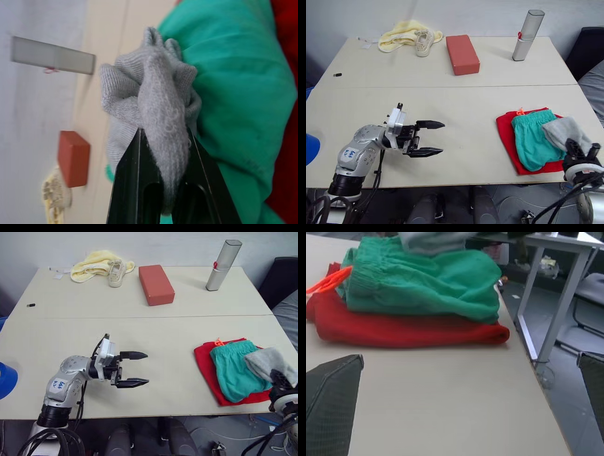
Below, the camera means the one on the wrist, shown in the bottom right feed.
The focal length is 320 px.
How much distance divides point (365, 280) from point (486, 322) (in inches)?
5.50

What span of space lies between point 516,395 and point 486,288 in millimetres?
132

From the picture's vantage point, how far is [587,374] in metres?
0.101

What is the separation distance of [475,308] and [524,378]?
3.75 inches

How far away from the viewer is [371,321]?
1.072 feet

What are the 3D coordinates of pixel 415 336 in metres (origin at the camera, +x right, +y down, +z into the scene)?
(-0.040, -0.008, 0.320)

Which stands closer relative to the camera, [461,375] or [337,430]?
[337,430]

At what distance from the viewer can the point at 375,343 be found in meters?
0.305

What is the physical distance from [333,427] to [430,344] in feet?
0.814

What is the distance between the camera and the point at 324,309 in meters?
0.317

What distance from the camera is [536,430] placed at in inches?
9.59

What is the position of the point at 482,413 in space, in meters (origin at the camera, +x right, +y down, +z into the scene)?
(0.021, 0.054, 0.250)

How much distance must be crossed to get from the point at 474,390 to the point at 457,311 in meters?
0.106

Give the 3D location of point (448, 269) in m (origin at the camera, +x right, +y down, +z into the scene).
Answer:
(-0.008, -0.089, 0.380)

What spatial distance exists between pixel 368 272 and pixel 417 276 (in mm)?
52

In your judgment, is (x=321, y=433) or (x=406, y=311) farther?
(x=406, y=311)

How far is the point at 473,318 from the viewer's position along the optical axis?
0.356 meters

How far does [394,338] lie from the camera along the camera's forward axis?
12.26 inches

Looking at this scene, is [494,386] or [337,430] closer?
[337,430]

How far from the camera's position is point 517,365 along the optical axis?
320mm

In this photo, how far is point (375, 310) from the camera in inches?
13.33
